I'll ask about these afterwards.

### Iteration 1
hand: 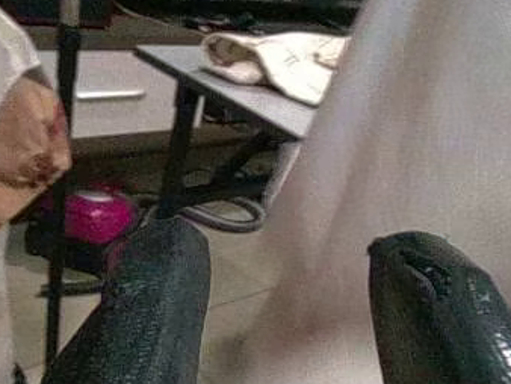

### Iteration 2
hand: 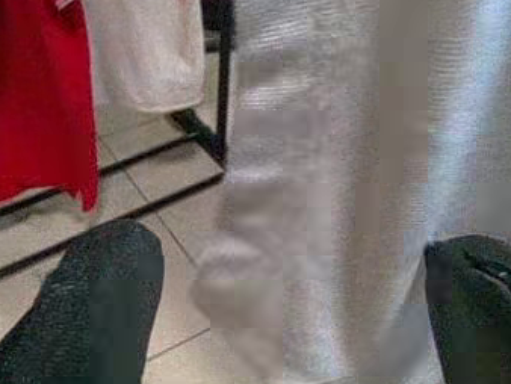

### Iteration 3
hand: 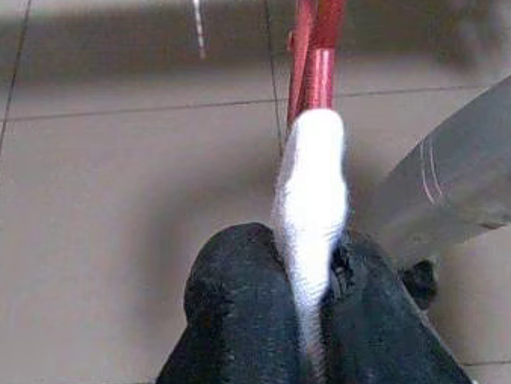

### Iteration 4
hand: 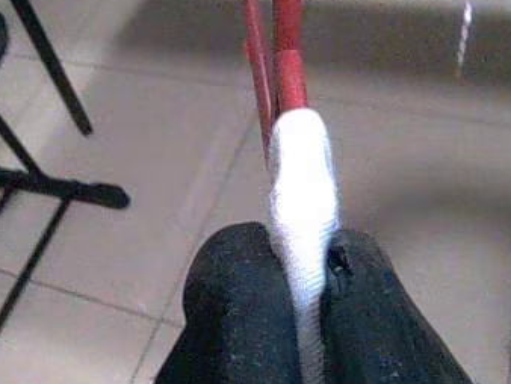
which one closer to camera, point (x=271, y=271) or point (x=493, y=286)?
Point (x=271, y=271)

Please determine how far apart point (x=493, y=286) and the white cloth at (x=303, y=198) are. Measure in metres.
About 0.975m

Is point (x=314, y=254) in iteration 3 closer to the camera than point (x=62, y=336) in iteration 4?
Yes

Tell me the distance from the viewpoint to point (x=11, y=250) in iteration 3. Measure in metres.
About 1.063m

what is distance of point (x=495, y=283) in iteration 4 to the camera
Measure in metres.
About 0.977m

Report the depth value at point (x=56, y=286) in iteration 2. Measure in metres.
About 0.076m

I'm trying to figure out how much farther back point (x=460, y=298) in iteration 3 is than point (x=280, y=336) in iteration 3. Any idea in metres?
About 0.936m

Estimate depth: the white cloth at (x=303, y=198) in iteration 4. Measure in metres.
About 0.085m

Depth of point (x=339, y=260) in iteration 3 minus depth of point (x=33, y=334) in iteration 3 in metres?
About -0.901m

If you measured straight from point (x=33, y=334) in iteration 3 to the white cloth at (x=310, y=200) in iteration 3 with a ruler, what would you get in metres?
About 0.996m

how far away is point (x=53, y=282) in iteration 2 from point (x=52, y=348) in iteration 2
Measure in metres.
About 0.015m

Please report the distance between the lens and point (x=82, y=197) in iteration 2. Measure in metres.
About 0.986m

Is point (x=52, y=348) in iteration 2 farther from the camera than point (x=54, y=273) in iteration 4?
No

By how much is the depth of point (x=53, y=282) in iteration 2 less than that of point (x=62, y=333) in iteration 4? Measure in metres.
0.958m

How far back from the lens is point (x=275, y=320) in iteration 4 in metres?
About 0.069m

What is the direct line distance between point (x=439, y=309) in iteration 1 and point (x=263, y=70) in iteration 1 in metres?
About 0.719m

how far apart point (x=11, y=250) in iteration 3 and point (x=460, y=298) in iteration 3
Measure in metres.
About 0.770m

